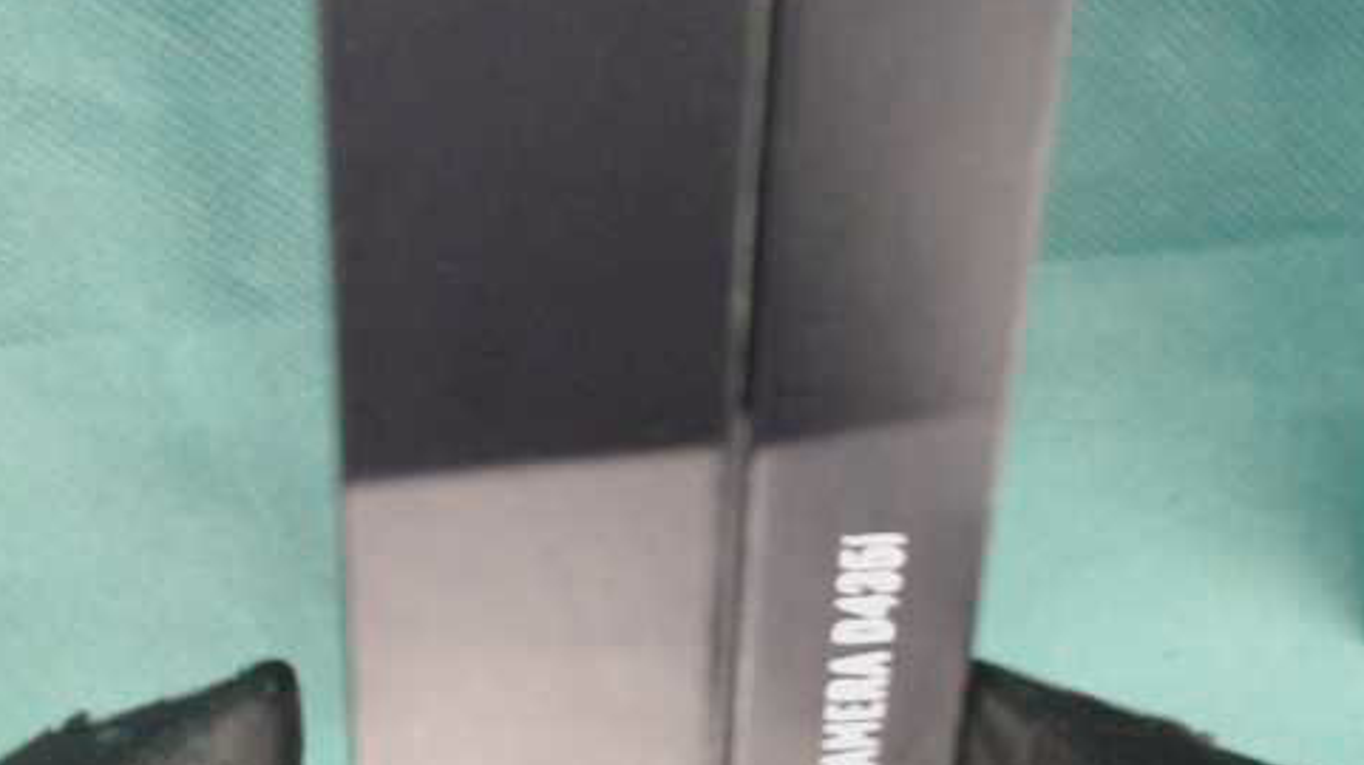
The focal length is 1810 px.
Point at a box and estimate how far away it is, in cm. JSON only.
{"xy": [684, 228], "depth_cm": 12.8}
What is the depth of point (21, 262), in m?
0.213
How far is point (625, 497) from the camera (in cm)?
13.9
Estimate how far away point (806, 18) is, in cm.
12.1
